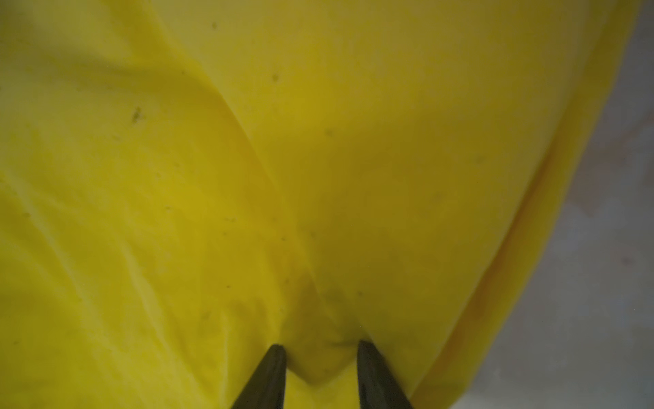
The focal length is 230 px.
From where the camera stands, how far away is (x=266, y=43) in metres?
0.08

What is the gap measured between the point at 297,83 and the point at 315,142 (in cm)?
2.0

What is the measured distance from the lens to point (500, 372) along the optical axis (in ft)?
0.28

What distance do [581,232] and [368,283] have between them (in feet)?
0.23

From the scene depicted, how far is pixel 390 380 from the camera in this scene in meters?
0.07

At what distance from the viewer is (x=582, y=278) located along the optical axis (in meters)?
0.07

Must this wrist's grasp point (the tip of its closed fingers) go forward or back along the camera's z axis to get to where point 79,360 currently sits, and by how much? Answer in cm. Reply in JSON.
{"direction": "forward", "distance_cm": 2.6}

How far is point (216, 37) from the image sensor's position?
81 mm

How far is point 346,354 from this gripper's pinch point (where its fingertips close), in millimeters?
11

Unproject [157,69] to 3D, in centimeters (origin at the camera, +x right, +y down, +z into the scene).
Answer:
(-6.5, -5.2, 9.0)

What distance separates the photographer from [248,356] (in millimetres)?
105

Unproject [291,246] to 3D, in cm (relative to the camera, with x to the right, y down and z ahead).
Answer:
(-1.4, 1.4, 9.9)

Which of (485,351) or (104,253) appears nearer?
(485,351)

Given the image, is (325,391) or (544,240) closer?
(544,240)

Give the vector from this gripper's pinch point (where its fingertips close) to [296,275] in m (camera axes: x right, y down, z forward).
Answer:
(-0.012, -0.025, 0.005)

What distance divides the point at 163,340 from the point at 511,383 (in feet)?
0.48

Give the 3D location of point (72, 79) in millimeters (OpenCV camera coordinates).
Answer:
(-105, -52, 95)

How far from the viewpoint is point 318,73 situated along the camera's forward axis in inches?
3.10

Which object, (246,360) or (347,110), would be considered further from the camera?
(246,360)

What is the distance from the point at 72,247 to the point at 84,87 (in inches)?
2.66

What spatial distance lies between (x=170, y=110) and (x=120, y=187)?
0.04m

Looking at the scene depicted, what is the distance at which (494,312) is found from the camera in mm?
84

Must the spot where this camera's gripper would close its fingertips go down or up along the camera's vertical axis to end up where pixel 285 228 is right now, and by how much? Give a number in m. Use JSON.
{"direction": "up", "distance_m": 0.044}

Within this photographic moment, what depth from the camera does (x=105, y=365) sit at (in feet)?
0.39

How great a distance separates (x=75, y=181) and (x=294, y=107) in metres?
0.10
